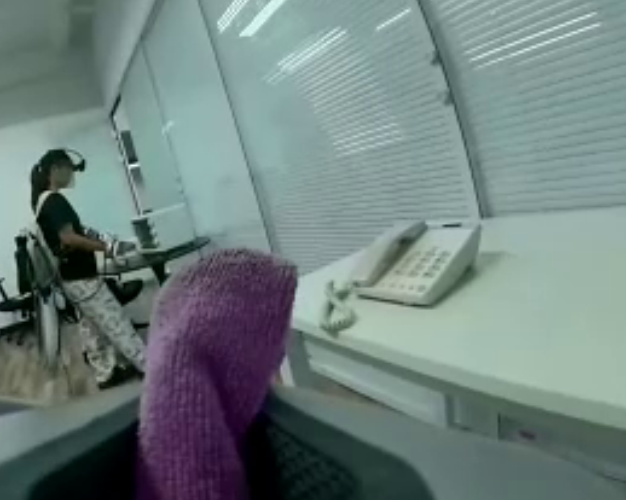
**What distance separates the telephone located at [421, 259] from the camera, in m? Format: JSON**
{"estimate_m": 0.645}

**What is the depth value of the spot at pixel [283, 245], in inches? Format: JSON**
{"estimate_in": 71.4}

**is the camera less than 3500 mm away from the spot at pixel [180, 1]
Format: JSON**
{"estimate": true}

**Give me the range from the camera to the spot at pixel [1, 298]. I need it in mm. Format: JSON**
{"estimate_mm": 3229}

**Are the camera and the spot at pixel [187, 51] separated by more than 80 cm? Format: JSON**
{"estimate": true}

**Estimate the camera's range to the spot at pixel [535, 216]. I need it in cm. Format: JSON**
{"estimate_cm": 84.8}

